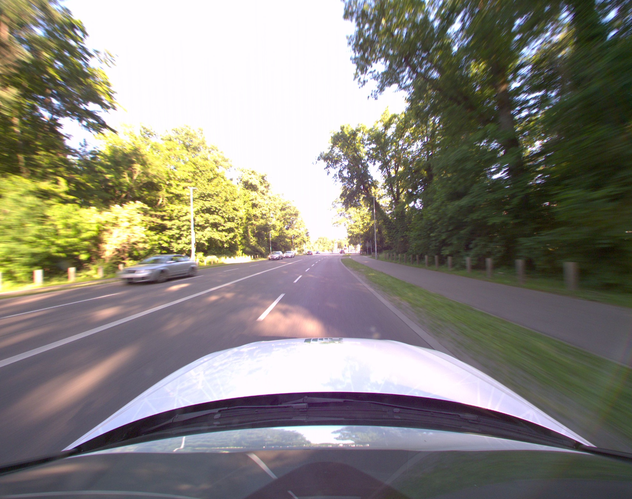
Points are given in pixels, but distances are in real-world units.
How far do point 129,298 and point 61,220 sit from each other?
1480 centimetres

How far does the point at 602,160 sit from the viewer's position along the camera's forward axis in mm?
6423

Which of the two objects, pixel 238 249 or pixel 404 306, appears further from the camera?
pixel 238 249

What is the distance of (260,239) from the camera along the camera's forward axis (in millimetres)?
53391

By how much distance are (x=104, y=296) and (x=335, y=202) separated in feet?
212

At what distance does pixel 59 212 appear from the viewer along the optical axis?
1503 centimetres

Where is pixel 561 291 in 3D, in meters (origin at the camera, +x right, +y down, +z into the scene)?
(7.00, 1.23, 6.86)

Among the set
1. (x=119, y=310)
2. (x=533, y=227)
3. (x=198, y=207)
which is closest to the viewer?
(x=119, y=310)

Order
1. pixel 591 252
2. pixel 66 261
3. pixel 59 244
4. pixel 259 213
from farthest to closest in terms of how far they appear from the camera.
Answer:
pixel 259 213 > pixel 66 261 > pixel 59 244 > pixel 591 252

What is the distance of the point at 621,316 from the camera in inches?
182

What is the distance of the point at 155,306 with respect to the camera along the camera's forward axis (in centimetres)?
643

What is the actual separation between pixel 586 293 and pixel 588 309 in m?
1.83

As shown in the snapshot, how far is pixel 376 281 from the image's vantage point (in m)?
10.9

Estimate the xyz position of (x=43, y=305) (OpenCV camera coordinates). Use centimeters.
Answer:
(-803, 164, 686)

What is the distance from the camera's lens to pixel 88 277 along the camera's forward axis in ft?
54.0

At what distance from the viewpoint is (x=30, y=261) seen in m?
12.3

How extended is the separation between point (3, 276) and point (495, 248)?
76.4ft

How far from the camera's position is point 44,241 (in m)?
14.7

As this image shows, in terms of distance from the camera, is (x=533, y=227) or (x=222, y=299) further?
(x=533, y=227)

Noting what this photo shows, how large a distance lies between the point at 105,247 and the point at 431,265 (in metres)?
24.8

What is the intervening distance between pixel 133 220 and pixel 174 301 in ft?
53.8

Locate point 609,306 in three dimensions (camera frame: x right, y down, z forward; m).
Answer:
(6.48, 1.29, 5.30)

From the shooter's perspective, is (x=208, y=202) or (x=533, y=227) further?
(x=208, y=202)
